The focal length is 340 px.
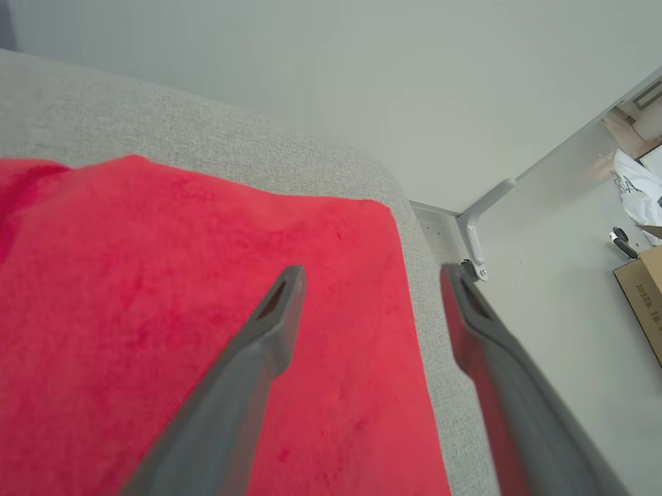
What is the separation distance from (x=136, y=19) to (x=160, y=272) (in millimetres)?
478

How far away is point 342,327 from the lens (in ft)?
0.518

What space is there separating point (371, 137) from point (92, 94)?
52.3cm

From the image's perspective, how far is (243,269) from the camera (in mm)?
145

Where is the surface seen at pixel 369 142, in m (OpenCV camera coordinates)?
(0.080, -0.214, 0.690)

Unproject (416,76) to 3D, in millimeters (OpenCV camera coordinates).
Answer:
(146, -296, 574)

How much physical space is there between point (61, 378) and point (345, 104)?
59.1cm

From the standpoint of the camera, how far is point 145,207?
5.45 inches

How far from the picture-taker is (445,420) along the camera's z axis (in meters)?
0.216

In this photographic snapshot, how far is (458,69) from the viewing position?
22.21 inches

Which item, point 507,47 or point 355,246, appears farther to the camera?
point 507,47

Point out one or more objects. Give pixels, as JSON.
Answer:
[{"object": "floor", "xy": [574, 358]}]

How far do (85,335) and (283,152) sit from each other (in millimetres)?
202

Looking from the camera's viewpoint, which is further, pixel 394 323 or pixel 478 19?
pixel 478 19

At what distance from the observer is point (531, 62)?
540 mm

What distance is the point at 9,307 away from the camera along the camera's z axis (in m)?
0.113

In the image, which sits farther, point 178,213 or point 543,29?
point 543,29

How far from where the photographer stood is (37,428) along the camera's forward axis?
0.340 feet
